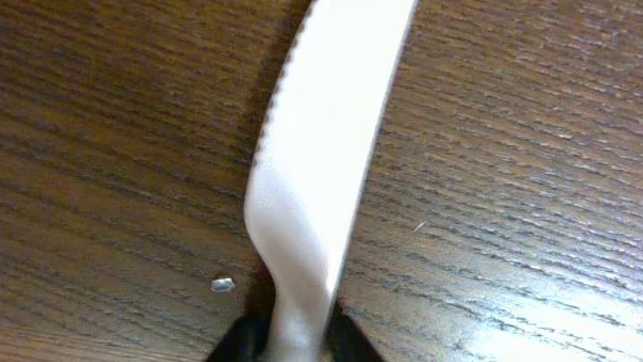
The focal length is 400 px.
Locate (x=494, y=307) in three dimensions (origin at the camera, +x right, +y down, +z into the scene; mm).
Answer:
(41, 30, 95)

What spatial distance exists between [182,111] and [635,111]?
0.092 metres

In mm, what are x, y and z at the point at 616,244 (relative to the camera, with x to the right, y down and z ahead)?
(66, 14, 92)

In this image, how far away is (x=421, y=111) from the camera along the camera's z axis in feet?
0.271

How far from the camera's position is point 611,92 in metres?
0.083

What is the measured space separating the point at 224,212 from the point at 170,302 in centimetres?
2.7

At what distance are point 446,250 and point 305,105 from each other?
0.045 meters

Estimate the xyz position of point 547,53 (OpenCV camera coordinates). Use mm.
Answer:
(44, -25, 81)

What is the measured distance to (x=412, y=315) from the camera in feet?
0.312

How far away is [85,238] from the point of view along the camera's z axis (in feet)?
0.284

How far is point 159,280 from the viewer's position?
9.0cm

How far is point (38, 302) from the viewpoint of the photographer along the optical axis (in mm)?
90

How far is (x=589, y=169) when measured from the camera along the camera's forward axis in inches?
3.44

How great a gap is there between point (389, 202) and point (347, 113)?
0.022m

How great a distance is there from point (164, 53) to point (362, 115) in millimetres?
41

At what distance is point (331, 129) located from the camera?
80mm

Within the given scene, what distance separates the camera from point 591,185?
88mm

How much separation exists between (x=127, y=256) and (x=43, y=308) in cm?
2.6
